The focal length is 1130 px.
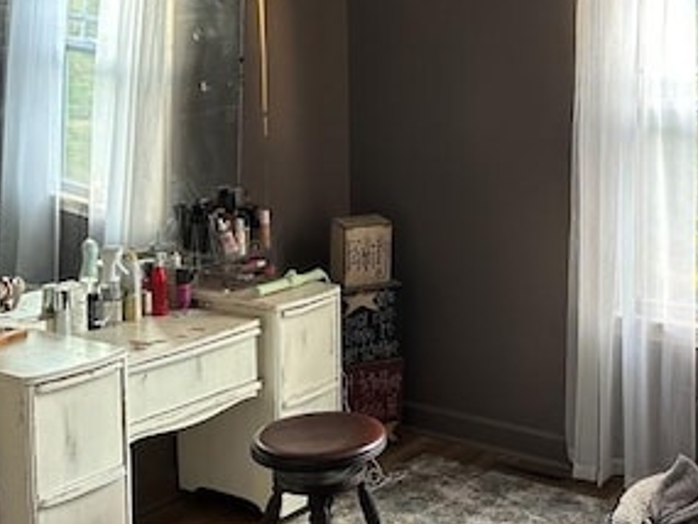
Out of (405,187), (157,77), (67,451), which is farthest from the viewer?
(405,187)

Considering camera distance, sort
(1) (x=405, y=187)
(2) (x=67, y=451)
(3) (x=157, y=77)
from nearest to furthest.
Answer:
1. (2) (x=67, y=451)
2. (3) (x=157, y=77)
3. (1) (x=405, y=187)

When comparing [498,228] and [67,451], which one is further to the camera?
[498,228]

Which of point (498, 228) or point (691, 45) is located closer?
point (691, 45)

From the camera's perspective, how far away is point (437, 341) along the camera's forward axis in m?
4.48

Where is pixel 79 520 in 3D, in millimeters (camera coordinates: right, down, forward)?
(-682, 659, 3152)

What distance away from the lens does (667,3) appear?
3548 millimetres

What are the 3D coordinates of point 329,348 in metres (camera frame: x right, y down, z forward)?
(-0.06, 0.29, 3.87)

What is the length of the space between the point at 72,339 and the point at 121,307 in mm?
291

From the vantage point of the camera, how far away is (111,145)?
3621mm

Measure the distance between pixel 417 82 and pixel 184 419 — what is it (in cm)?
162

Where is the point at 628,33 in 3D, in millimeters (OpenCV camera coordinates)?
(928, -762, 3643)

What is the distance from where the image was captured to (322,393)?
12.7ft

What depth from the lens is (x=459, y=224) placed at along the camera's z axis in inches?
170

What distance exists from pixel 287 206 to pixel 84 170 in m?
1.01

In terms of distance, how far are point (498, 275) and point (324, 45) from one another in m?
1.14

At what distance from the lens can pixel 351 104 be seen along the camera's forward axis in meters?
4.58

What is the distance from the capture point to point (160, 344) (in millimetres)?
3374

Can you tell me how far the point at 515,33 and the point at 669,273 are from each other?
3.43 feet

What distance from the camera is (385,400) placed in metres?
4.39

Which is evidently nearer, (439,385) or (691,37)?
(691,37)

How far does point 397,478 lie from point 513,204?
1063 millimetres

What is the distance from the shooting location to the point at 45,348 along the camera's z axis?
3.24m
